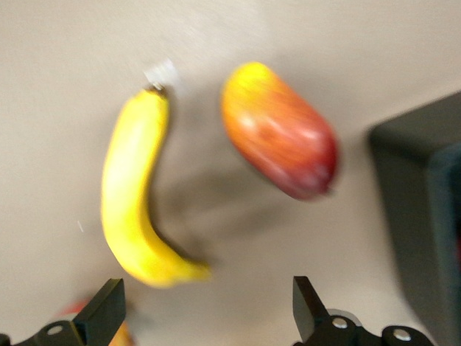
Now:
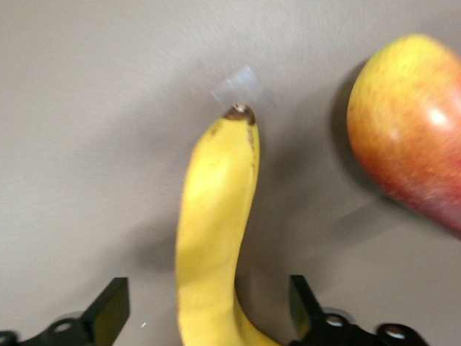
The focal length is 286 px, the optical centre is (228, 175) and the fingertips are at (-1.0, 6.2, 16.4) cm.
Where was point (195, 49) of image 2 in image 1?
[135, 41]
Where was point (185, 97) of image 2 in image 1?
[125, 72]
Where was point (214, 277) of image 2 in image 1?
[127, 183]
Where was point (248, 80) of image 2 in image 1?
[168, 68]
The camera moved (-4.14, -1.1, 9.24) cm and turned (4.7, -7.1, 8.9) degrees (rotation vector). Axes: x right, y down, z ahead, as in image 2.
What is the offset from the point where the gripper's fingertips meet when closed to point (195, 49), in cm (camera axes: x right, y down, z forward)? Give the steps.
Same point in image 1: (135, 41)
Lens distortion: small
Corrected for the turn = (135, 41) rotated by (-4.7, 7.1, -8.9) degrees = (159, 85)
Disparity in x = 159 - 195 = -36 px
Pixels from centre = 159 - 228 = -69 px
Depth = (focal length · move right - pixels from centre · move ahead) / disparity = (286 · (-4.14) - (-69) · 9.24) / (-36) = (-1184.04 - (-637.56)) / (-36) = -546.48 / (-36) = 15.2 cm
Right of the camera = (x - centre x) · depth / focal length = (195 - 228) · 15.2 / 286 = -1.8 cm
Down from the camera = (y - centre y) · depth / focal length = (49 - 175) · 15.2 / 286 = -6.7 cm
Offset = (right, down, depth) - fingertips = (-1.8, -6.7, 15.2) - (-1.0, 6.2, 16.4) = (-0.8, -12.9, -1.2) cm
Between the fingers? no
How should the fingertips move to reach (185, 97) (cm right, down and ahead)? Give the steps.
Same point in image 1: (125, 72)
Lens distortion: small
Corrected for the turn = (125, 72) rotated by (-4.7, 7.1, -8.9) degrees = (153, 114)
Disparity in x = 153 - 185 = -32 px
Pixels from centre = 153 - 228 = -75 px
Depth = (focal length · move right - pixels from centre · move ahead) / disparity = (286 · (-4.14) - (-75) · 9.24) / (-32) = (-1184.04 - (-693)) / (-32) = -491.04 / (-32) = 15.3 cm
Right of the camera = (x - centre x) · depth / focal length = (185 - 228) · 15.3 / 286 = -2.3 cm
Down from the camera = (y - centre y) · depth / focal length = (97 - 175) · 15.3 / 286 = -4.2 cm
Offset = (right, down, depth) - fingertips = (-2.3, -4.2, 15.3) - (-1.0, 6.2, 16.4) = (-1.3, -10.4, -1.1) cm
Between the fingers? no
